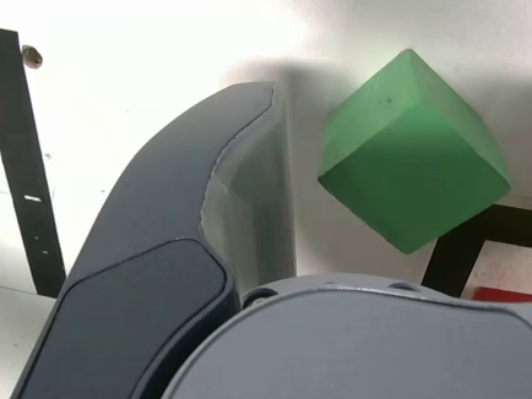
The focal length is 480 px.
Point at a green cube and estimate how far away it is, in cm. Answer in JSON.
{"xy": [411, 159], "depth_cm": 13.1}
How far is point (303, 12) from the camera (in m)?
0.157
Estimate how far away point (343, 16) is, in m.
0.155
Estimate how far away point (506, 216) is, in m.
0.184
